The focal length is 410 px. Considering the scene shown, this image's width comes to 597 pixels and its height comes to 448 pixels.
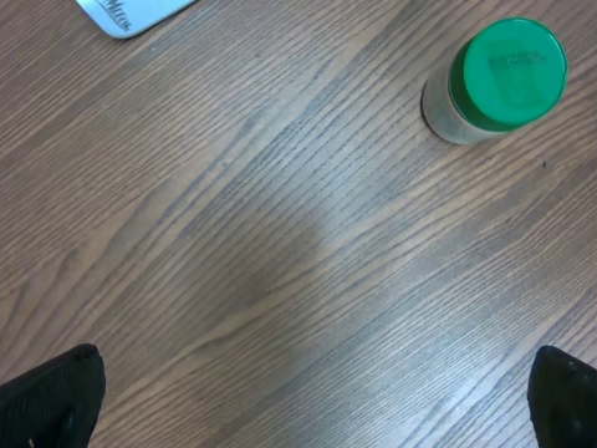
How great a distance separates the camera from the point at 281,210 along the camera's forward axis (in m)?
0.331

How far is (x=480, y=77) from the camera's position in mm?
243

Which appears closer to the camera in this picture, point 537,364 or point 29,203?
point 537,364

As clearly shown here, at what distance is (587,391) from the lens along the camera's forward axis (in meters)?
0.071

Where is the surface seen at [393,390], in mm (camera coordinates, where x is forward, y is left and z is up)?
(338, -80, -140)

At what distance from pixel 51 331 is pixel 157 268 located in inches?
4.01

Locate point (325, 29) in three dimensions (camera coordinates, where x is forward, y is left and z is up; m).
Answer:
(0.324, -0.022, 0.157)

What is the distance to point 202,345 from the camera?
0.335 m

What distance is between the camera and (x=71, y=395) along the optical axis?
0.257ft

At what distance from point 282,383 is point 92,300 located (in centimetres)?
17.1

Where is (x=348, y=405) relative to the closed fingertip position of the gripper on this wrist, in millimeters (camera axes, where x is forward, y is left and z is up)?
(243, -41, -119)

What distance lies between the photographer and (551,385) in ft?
0.261

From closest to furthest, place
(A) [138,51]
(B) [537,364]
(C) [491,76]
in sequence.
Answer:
(B) [537,364] < (C) [491,76] < (A) [138,51]

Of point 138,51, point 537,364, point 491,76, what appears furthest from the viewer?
point 138,51

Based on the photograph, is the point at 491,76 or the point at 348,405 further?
the point at 348,405

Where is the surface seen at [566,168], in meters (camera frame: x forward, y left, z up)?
(0.329, -0.224, 0.046)

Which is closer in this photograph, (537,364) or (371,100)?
(537,364)

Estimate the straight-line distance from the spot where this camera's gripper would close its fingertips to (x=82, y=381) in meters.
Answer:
0.047

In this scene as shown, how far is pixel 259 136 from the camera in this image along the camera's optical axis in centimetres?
32.8

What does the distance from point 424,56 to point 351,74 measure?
0.062 meters

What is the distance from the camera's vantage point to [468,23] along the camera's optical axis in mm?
324

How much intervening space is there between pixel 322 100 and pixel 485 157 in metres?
0.142

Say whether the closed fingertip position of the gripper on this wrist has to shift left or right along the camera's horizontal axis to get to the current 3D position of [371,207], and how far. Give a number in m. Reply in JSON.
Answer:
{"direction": "right", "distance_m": 0.058}

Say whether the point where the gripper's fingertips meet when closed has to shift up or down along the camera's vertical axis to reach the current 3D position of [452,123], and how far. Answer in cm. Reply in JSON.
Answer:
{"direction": "up", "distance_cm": 10.5}

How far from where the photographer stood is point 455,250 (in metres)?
0.332

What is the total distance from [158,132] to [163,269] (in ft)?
0.363

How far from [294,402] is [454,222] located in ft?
0.661
